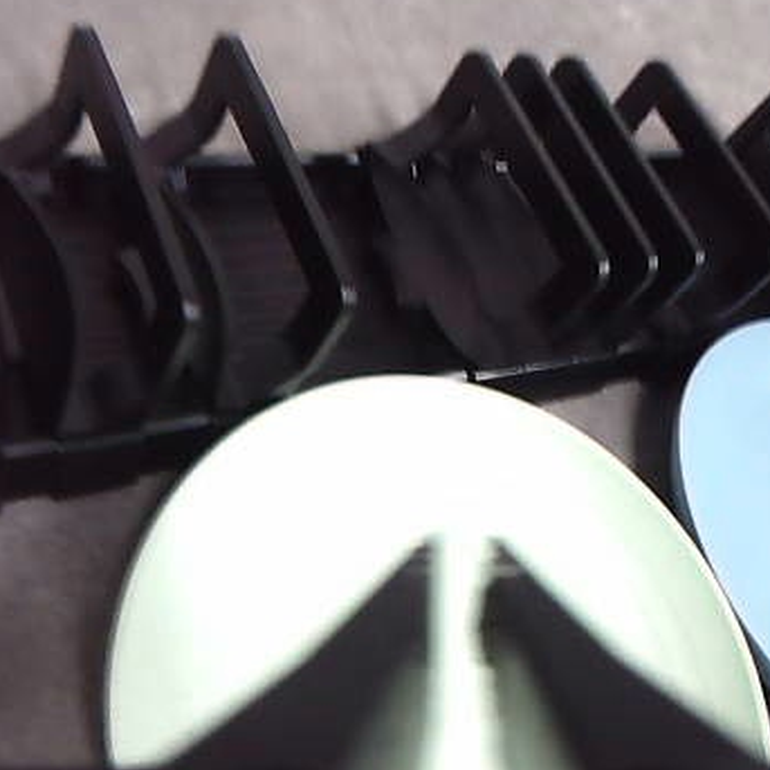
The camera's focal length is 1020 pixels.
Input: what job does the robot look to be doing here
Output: It looks like it's handling plates next to a dish rack, probably to load them into it.
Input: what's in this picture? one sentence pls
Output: A wrist-camera view of dark gripper fingers over a pale round plate, with a black slotted rack behind it and part of a light blue round item at the right edge.
Input: how far left-right is the green plate at (313,544) relative to the hand
Answer in metres.
Output: Best guess: 0.048 m to the left.
Input: Is the rack at (501,254) to the gripper's left or to its right?
Output: Confirmed: right.
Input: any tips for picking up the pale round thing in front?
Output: Grip it gently by the rim and keep clear of the rack's prongs when lifting.
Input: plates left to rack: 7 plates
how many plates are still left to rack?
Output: 7 plates
Input: Along the gripper's pointing direction, would the green plate at (313,544) lie beyond a 0.32 m advance?
Output: No
